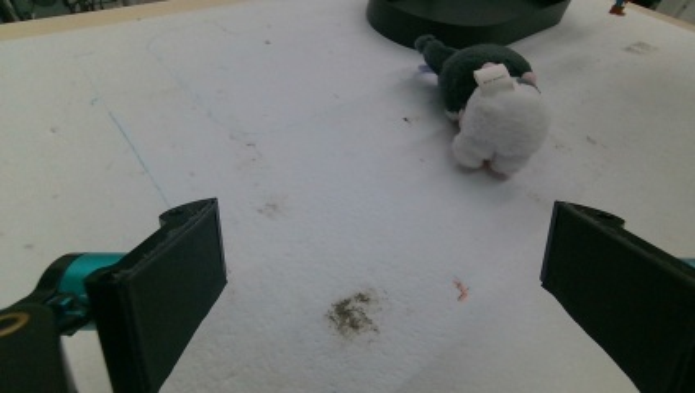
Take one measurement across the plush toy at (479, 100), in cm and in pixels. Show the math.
Actual size ≈ 5.9 cm
Endpoints: (446, 112), (535, 80)
Size in the image = √((535 - 446)² + (112 - 80)²) = 95 px
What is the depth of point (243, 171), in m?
0.210
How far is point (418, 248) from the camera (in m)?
0.186
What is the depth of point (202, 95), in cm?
25.7
